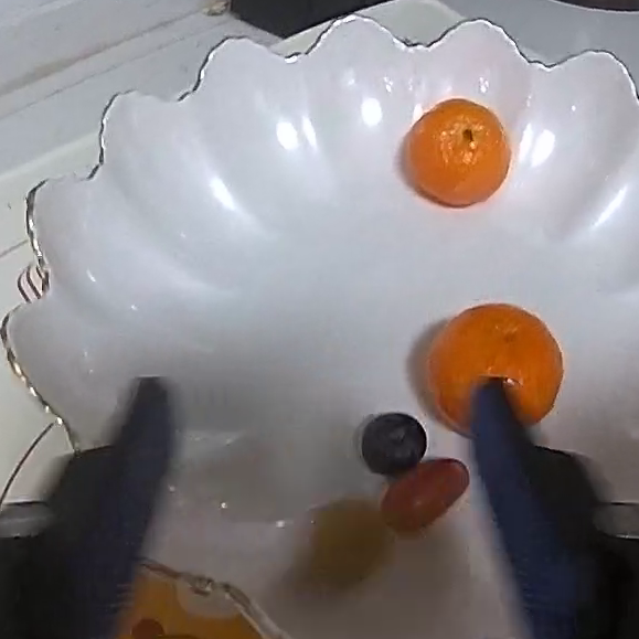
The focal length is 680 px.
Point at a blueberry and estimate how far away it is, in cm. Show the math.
Position in the image: (393, 444)
Edges: (359, 445), (426, 445)
Apparent span = 426 - 359 = 67 px
Actual span ~ 2.2 cm
Distance from the camera = focal length * actual span / apparent span = 680 * 2.2 / 67 = 22.3 cm
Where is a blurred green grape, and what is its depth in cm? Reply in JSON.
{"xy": [347, 541], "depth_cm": 19.0}
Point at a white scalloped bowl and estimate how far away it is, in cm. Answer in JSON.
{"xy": [264, 132], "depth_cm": 30.8}
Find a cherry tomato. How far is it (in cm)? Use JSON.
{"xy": [424, 491], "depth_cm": 19.3}
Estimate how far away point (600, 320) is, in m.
0.26
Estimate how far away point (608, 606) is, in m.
0.06
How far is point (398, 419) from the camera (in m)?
0.21
